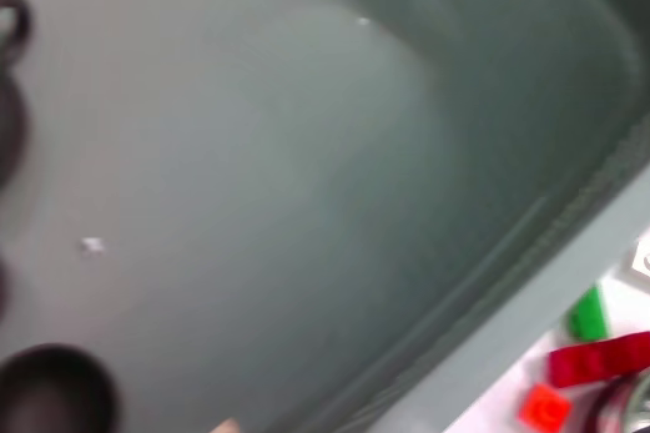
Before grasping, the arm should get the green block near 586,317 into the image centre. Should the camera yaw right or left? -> right
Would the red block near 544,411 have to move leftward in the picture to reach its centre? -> yes
